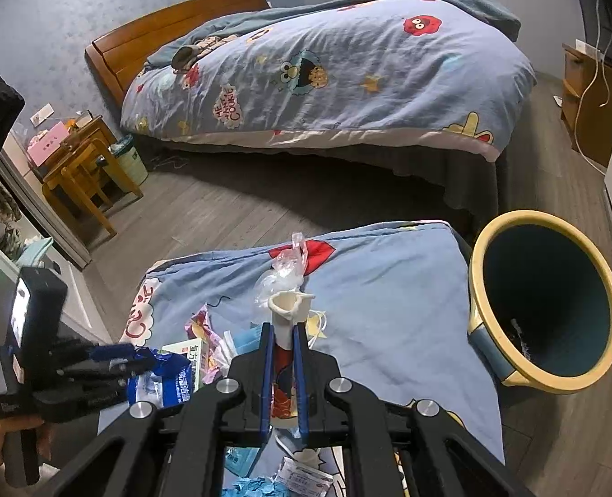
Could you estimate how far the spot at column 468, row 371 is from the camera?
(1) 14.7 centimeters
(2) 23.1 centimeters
(2) 23.1 centimeters
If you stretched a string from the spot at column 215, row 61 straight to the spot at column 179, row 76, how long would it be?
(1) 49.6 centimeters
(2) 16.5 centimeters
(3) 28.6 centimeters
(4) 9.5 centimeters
(3) 28.6 centimeters
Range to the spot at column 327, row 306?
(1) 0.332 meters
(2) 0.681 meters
(1) 0.332 meters
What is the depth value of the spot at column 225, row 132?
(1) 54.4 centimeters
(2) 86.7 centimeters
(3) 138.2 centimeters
(2) 86.7 centimeters
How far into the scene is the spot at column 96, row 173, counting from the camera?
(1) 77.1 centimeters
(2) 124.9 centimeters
(2) 124.9 centimeters
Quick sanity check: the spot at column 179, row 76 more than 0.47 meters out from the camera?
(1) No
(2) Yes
(2) Yes
